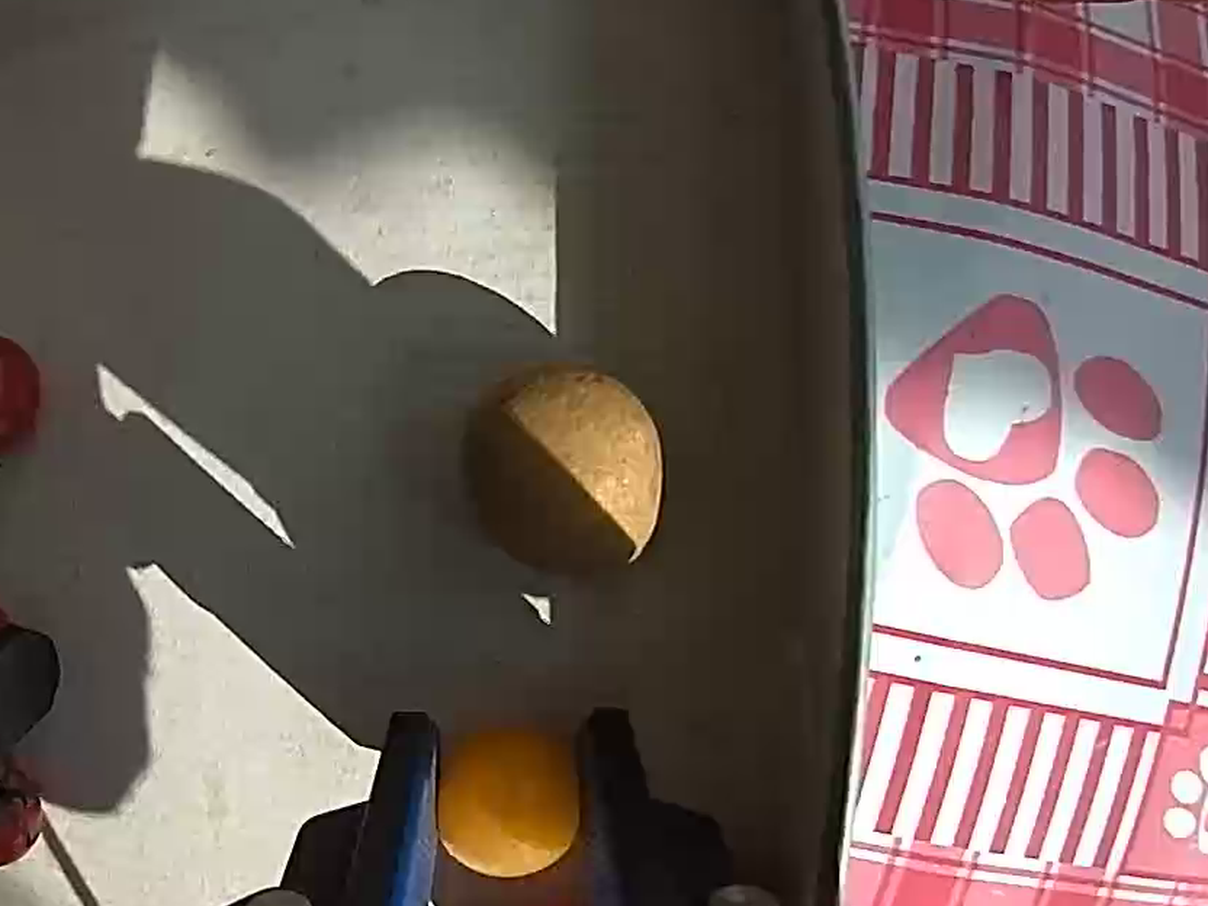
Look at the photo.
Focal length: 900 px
To get to the yellow cherry tomato located at (504, 786), must the glossy strawberry-print cloth located at (1197, 288) move right or left in the picture?
Answer: left
width of the dull tan fruit located at (561, 459) less than 1 cm? Write 1 for yes and 0 for no.
Answer: 0
Compared with the glossy strawberry-print cloth located at (1197, 288), is the dull tan fruit located at (561, 459) further right or left in the photo?
Answer: left
Image-space vertical direction of the glossy strawberry-print cloth located at (1197, 288) relative to the yellow cherry tomato located at (504, 786): up or down?
Answer: up
